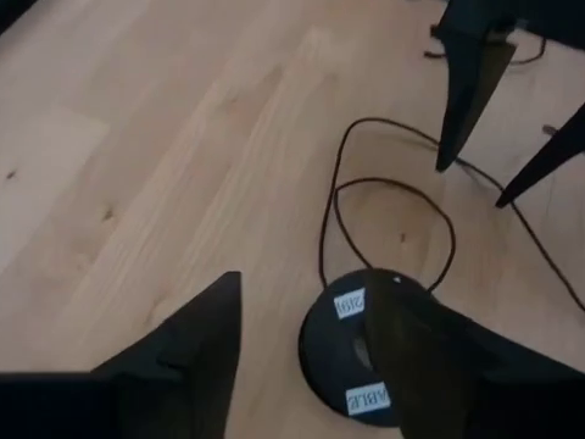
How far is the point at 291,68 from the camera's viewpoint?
295 mm

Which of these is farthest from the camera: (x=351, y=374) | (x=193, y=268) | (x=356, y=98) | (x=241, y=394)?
(x=356, y=98)

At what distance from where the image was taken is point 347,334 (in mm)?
179

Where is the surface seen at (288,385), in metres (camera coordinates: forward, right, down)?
(0.197, -0.002, 0.084)

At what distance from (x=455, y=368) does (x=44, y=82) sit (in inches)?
12.42

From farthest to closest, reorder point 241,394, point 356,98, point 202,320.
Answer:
point 356,98
point 241,394
point 202,320

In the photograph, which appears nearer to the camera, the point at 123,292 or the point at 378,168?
the point at 123,292

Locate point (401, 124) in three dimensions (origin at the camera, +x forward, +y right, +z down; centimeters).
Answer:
(27.7, 7.5, -6.5)

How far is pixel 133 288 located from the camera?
212 millimetres

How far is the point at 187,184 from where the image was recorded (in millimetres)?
244

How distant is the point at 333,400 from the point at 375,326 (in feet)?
0.31

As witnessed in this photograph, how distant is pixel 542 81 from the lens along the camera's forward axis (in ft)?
1.01

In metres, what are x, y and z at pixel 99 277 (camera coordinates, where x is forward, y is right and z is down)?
(0.213, -0.108, 0.032)

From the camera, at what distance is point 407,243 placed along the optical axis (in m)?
0.24

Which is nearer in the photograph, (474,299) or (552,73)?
(474,299)

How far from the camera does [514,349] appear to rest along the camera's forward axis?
67mm

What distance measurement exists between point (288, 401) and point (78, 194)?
172mm

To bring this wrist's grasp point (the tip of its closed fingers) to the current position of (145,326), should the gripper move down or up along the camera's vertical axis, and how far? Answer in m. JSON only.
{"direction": "down", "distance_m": 0.036}

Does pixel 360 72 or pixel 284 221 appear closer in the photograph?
pixel 284 221

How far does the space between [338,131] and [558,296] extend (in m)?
0.16

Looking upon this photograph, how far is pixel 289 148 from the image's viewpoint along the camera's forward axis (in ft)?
0.86

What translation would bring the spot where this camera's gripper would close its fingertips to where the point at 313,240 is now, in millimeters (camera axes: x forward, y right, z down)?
(124, 9, -8)

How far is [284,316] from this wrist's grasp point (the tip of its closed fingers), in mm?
108

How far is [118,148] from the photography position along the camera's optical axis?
0.827ft

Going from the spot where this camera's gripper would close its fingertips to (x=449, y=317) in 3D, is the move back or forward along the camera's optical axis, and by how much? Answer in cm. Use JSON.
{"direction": "back", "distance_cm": 3.1}

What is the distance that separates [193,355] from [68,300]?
18.1cm

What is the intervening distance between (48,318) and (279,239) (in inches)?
5.23
